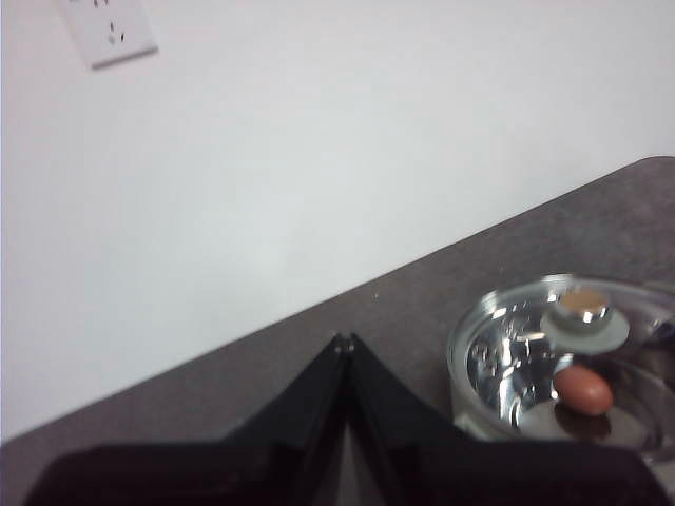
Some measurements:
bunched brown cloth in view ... N
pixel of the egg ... <582, 389>
